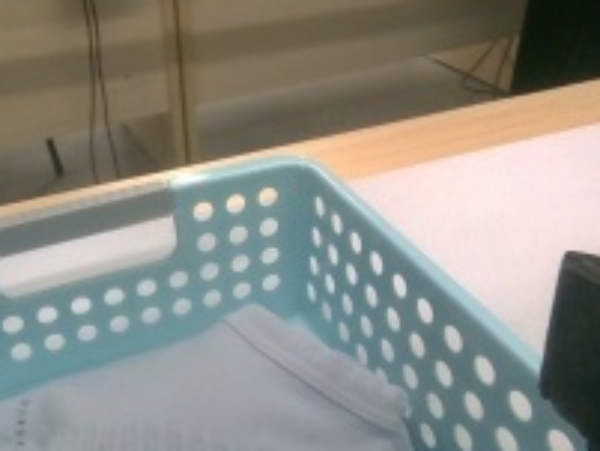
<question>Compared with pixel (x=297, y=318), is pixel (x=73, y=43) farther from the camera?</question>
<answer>Yes.</answer>
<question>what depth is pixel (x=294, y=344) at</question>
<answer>0.22 meters.</answer>
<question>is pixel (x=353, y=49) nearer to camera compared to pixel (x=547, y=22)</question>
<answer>No.</answer>
